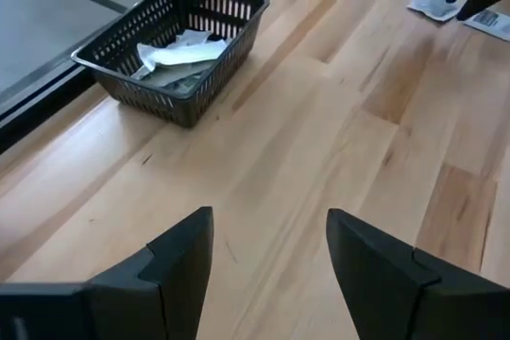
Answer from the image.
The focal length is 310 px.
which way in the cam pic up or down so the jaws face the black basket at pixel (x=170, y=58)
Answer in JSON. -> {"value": "up"}
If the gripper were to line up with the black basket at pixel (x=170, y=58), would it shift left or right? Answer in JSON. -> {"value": "left"}
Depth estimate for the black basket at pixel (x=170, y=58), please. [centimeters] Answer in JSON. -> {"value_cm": 27.5}
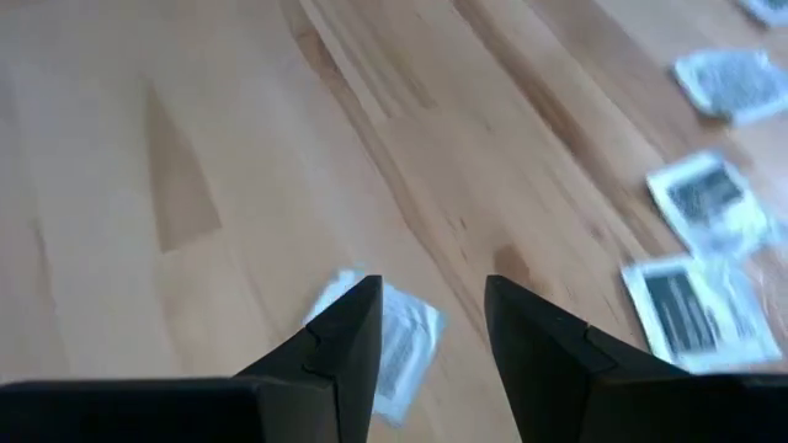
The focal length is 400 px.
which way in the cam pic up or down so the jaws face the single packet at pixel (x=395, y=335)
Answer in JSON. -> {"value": "down"}
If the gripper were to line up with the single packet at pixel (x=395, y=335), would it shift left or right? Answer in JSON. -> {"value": "left"}
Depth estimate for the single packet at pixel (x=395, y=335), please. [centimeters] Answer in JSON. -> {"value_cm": 17.8}
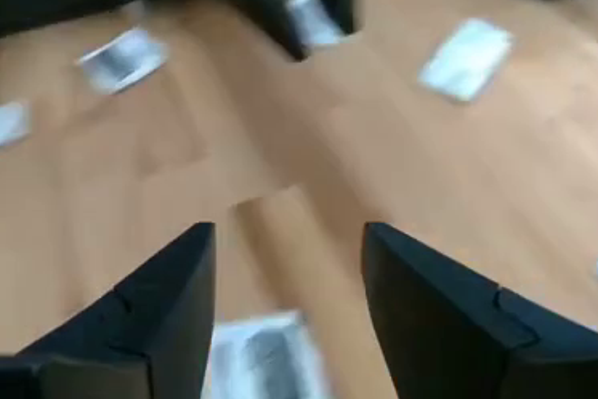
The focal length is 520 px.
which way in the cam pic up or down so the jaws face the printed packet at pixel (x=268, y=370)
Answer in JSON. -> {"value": "down"}
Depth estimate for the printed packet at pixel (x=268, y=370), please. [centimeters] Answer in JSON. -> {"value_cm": 24.8}
